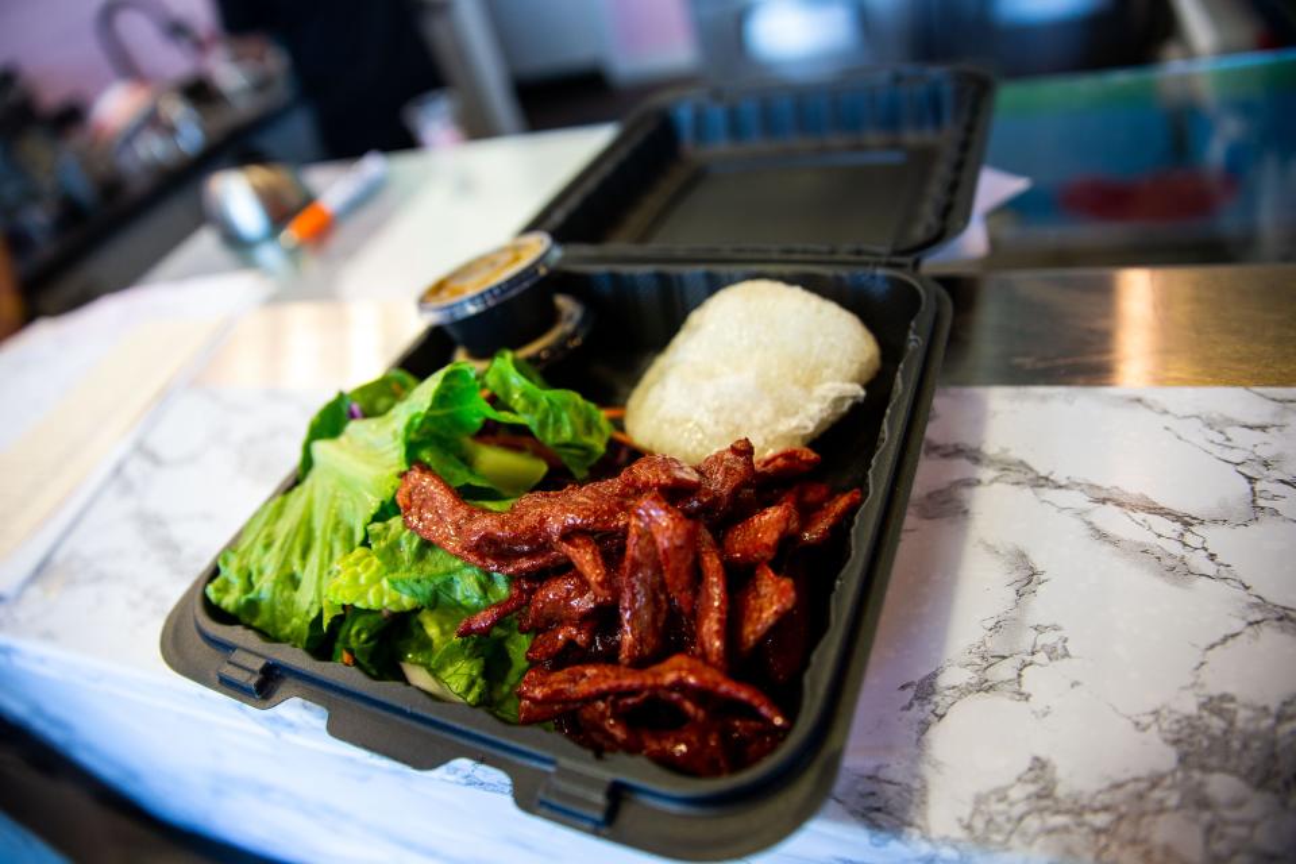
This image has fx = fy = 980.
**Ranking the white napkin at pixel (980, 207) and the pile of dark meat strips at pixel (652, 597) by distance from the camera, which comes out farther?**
white napkin

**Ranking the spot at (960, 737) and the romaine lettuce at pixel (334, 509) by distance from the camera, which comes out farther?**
romaine lettuce at pixel (334, 509)

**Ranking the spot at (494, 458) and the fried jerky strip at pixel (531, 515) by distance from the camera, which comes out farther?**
spot at (494, 458)

